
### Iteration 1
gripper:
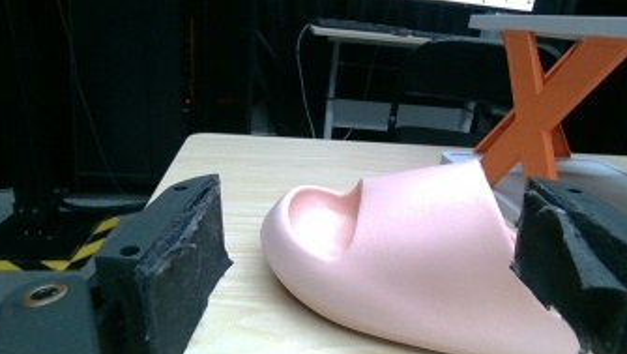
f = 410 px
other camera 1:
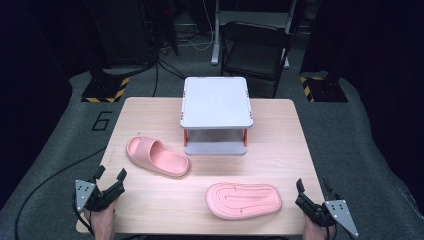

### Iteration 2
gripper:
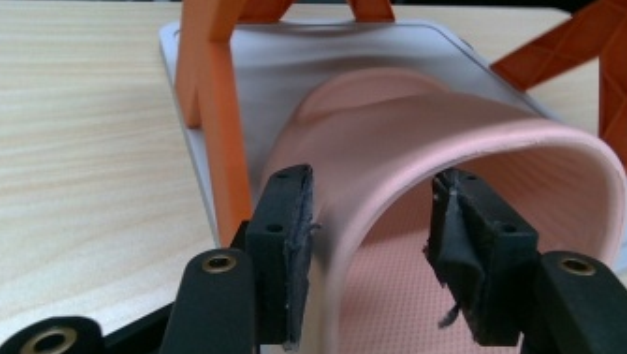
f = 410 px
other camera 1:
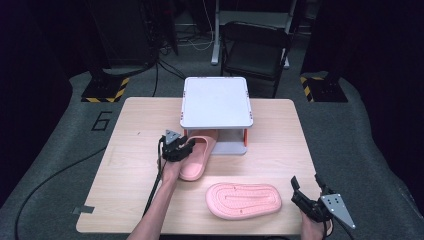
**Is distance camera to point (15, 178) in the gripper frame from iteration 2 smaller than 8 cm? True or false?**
false

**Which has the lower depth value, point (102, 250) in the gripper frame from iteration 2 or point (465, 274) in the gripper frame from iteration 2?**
point (465, 274) in the gripper frame from iteration 2

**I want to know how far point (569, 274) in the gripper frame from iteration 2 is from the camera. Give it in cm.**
6

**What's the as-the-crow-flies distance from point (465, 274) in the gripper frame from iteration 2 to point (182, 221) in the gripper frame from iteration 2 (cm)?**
13

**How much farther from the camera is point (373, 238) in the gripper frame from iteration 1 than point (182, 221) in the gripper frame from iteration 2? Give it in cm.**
3

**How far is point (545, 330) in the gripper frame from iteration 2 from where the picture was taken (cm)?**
6

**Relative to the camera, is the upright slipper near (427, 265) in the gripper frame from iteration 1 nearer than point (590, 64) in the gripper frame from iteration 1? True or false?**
true

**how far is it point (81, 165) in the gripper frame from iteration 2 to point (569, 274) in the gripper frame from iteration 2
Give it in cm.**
20

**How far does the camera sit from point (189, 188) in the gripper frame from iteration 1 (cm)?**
9

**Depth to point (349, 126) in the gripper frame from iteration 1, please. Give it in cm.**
211

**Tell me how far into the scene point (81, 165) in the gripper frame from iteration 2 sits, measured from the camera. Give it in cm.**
20

